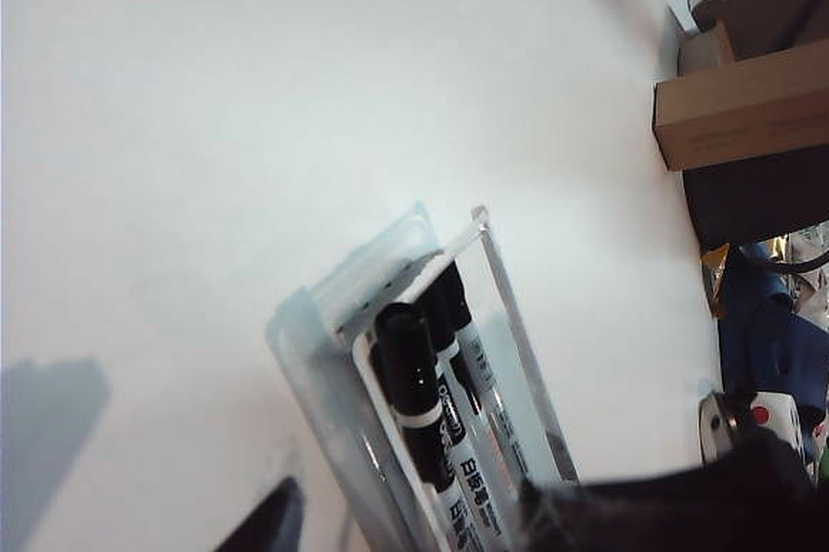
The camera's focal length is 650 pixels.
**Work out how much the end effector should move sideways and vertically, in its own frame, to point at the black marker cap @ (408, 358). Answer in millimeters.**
Move 9 millimeters to the left and 39 millimeters down.

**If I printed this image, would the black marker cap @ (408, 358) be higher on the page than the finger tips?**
Yes.

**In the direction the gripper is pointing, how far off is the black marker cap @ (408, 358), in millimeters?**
About 82 millimeters along the axis.

